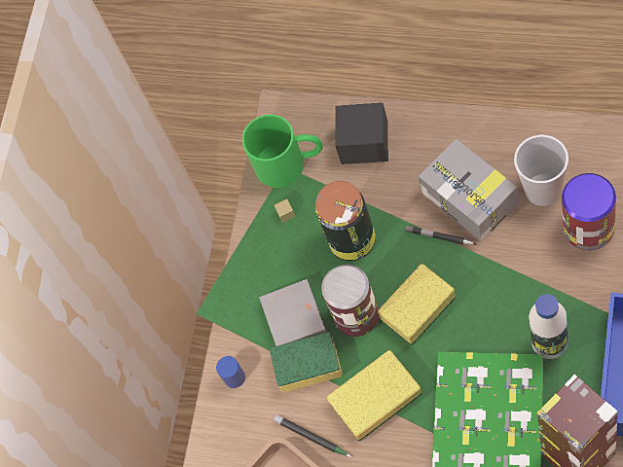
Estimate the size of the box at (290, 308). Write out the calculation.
Physical span ≈ 8.2 cm
Edge pixels: (283, 288), (301, 339)
Apparent span = √((301 - 283)² + (339 - 288)²) = 54 px
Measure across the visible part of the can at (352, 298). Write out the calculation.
Physical span ≈ 6.2 cm
Edge pixels: (329, 308), (371, 292)
Apparent span = √((371 - 329)² + (308 - 292)²) = 45 px
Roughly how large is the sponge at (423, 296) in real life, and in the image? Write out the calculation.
Physical span ≈ 10.1 cm
Edge pixels: (393, 330), (440, 278)
Apparent span = √((440 - 393)² + (330 - 278)²) = 70 px
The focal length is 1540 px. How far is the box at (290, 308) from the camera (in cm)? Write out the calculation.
Distance from the camera = focal length · physical span / apparent span = 1540 · 8.2 / 54 = 233.9 cm
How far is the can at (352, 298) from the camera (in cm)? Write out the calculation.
Distance from the camera = focal length · physical span / apparent span = 1540 · 6.2 / 45 = 212.2 cm
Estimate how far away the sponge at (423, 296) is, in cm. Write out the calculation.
Distance from the camera = focal length · physical span / apparent span = 1540 · 10.1 / 70 = 222.2 cm
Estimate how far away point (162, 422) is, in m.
2.781
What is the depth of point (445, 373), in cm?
215.3
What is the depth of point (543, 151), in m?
2.211
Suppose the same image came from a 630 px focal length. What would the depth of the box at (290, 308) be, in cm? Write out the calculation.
Distance from the camera = focal length · physical span / apparent span = 630 · 8.2 / 54 = 95.7 cm
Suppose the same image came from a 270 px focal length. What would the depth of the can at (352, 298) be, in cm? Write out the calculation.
Distance from the camera = focal length · physical span / apparent span = 270 · 6.2 / 45 = 37.2 cm
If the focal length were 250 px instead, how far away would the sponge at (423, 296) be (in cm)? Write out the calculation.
Distance from the camera = focal length · physical span / apparent span = 250 · 10.1 / 70 = 36.1 cm
